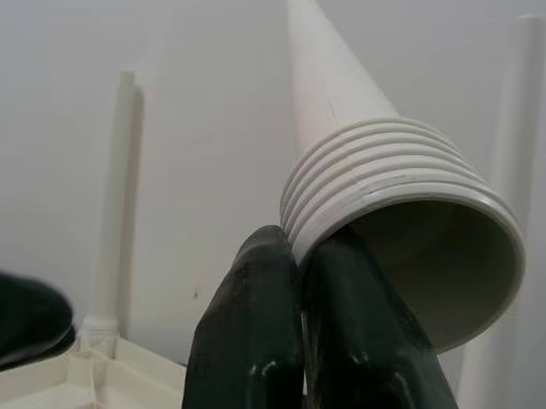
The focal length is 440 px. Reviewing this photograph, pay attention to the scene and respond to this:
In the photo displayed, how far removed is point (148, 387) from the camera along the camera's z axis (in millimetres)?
508

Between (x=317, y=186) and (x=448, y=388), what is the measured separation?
0.129ft

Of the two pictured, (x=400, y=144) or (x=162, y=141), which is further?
(x=162, y=141)

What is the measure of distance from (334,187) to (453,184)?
20mm

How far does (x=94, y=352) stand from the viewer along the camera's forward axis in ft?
1.893

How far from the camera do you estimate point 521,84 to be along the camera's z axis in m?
0.353

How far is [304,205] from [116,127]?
0.604 meters

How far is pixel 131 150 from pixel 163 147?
0.190ft

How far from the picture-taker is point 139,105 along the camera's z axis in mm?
659

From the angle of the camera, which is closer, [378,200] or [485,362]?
[378,200]

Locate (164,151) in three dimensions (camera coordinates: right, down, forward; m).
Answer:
(-0.164, -0.080, 0.640)

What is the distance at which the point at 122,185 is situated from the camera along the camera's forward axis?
63.4 centimetres

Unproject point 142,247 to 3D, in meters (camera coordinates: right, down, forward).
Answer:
(-0.200, 0.065, 0.652)

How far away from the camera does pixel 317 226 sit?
75 mm

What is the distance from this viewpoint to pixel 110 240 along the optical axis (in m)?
0.629

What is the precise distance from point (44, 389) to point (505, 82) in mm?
587

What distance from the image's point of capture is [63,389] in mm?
515

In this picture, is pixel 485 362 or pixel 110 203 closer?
pixel 485 362

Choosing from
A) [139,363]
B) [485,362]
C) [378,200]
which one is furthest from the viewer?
[139,363]

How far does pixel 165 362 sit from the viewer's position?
54.9cm

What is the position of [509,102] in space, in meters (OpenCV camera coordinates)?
(0.192, -0.084, 0.358)

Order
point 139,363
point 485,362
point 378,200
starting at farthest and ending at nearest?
1. point 139,363
2. point 485,362
3. point 378,200
